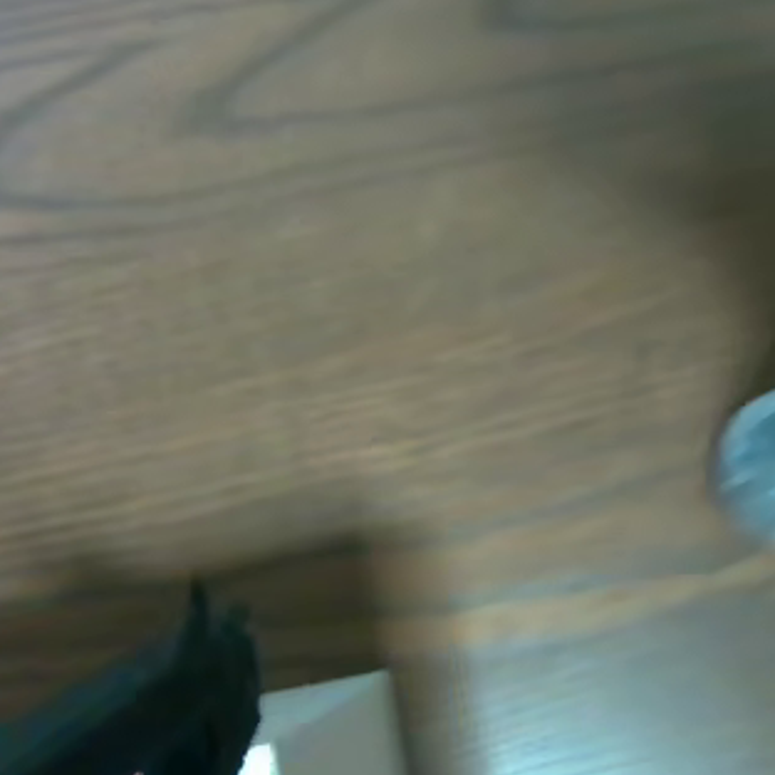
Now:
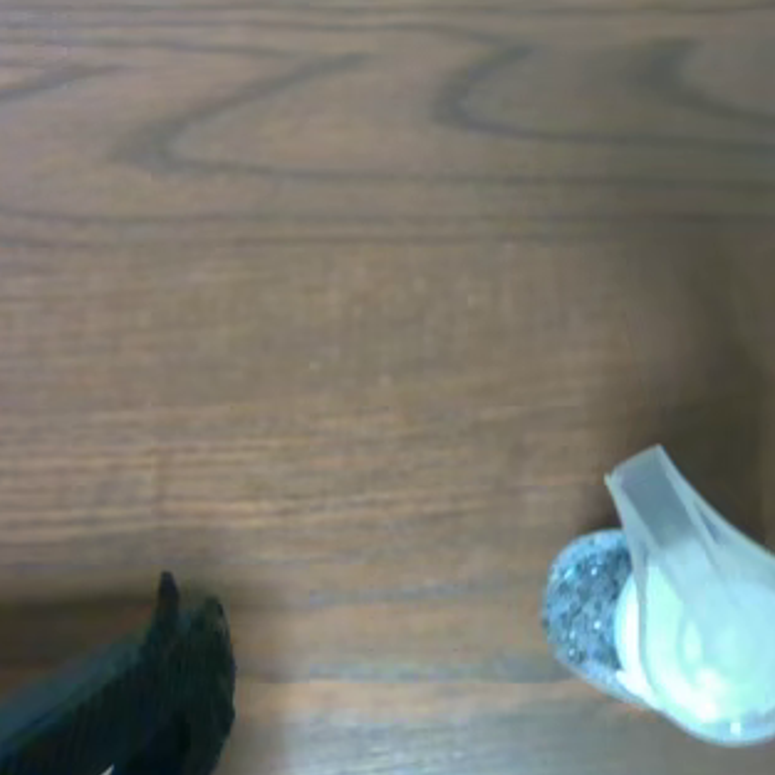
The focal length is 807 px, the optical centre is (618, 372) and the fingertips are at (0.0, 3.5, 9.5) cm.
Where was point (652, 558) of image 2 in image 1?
out of view
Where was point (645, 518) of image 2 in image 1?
out of view
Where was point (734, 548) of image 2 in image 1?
out of view
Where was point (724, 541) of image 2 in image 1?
out of view
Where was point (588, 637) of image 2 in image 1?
out of view
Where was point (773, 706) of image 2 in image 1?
out of view
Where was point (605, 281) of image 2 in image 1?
[694, 159]
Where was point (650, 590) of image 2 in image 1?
out of view
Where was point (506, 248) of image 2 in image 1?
[590, 145]
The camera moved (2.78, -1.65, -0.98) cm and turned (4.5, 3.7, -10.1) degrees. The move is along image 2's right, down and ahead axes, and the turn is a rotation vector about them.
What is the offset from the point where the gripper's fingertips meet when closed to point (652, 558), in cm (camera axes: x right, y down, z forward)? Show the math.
In image 1: out of view, so can't triangulate
Depth ≈ 15.0 cm
Right of the camera = (x - centre x) · depth / focal length = (652 - 618) · 15.0 / 807 = 0.6 cm
Down from the camera = (y - centre y) · depth / focal length = (558 - 372) · 15.0 / 807 = 3.5 cm
Offset = (right, down, depth) - fingertips = (0.6, 3.5, 15.0) - (0.0, 3.5, 9.5) = (0.6, 0.0, 5.5) cm
Between the fingers? no
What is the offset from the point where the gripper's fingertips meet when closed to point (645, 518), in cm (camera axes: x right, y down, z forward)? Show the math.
In image 1: out of view, so can't triangulate
Depth ≈ 15.2 cm
Right of the camera = (x - centre x) · depth / focal length = (645 - 618) · 15.2 / 807 = 0.5 cm
Down from the camera = (y - centre y) · depth / focal length = (518 - 372) · 15.2 / 807 = 2.7 cm
Offset = (right, down, depth) - fingertips = (0.5, 2.7, 15.2) - (0.0, 3.5, 9.5) = (0.5, -0.8, 5.7) cm
Between the fingers? no
